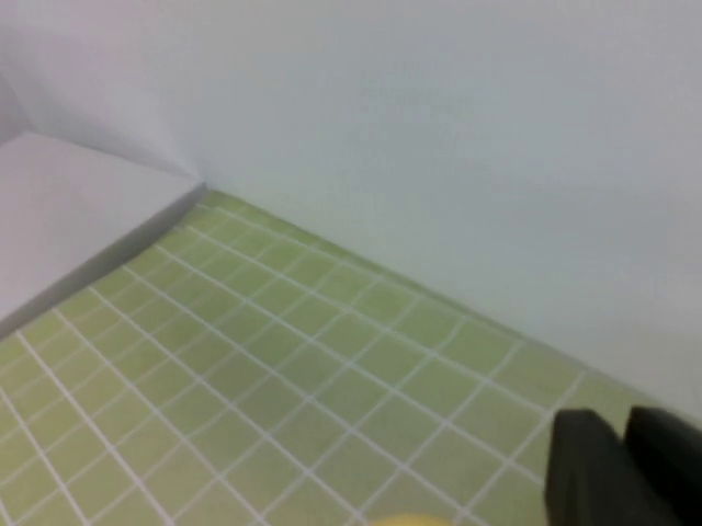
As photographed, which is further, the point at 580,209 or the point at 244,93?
the point at 244,93

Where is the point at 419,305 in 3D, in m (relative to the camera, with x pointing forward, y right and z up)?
(0.557, 0.064, -0.028)

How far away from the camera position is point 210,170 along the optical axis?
0.757 metres

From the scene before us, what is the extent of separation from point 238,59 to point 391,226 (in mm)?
186

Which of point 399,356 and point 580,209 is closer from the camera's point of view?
point 580,209

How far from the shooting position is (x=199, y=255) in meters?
0.721

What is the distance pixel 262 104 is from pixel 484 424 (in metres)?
0.321

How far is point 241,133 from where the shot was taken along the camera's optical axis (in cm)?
63.6

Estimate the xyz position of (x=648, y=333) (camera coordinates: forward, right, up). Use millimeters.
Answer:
(393, 179, -36)

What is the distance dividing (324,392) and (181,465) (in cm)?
11.6

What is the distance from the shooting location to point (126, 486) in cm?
48.2

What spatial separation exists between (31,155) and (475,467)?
0.950 metres

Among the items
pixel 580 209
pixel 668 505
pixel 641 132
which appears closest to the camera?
pixel 668 505

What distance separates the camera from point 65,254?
78.6cm

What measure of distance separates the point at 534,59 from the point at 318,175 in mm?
279

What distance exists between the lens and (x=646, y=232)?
1.129ft

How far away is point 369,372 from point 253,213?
1.041 feet

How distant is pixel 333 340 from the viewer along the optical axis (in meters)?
0.552

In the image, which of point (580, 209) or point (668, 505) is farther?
point (580, 209)

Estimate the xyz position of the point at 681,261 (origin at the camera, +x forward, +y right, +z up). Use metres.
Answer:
(0.339, 0.171, 0.006)

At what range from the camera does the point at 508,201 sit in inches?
16.14

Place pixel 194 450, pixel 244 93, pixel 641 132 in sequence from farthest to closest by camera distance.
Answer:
1. pixel 244 93
2. pixel 194 450
3. pixel 641 132

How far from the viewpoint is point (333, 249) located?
65.8 centimetres
